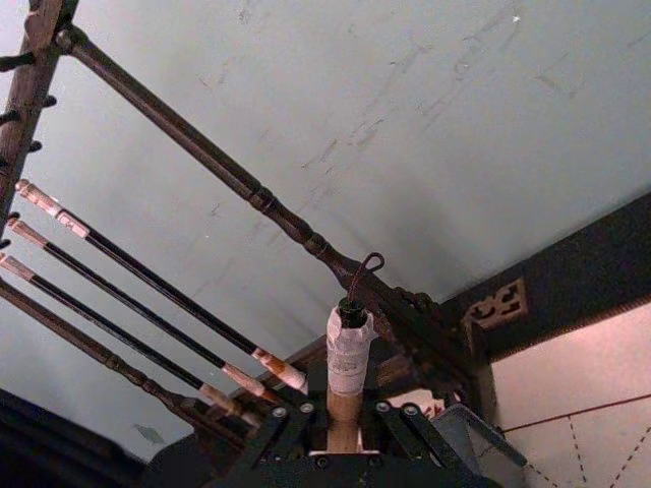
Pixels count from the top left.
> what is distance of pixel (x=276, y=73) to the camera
293 mm
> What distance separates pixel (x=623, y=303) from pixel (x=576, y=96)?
134 mm
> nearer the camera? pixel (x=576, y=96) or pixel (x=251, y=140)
Pixel (x=576, y=96)
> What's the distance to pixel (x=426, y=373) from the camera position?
240 mm
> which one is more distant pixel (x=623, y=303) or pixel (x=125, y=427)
Pixel (x=125, y=427)
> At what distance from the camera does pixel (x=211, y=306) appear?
488 mm
